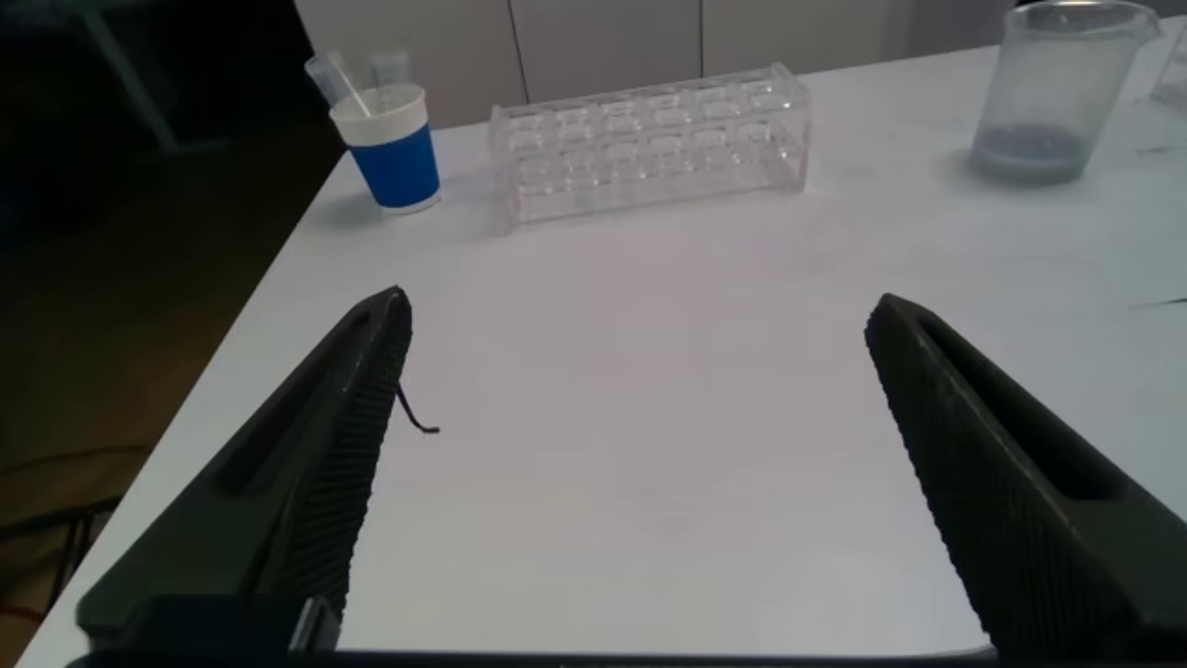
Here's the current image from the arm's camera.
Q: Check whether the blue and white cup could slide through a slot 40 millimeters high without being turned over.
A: No
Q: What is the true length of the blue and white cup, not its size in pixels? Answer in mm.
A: 104 millimeters
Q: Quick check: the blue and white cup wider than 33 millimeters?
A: Yes
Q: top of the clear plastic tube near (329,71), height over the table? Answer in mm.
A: 122 millimeters
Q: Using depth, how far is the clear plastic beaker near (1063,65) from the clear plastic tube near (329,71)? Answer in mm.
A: 519 millimeters
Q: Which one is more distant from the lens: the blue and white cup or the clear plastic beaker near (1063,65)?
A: The blue and white cup
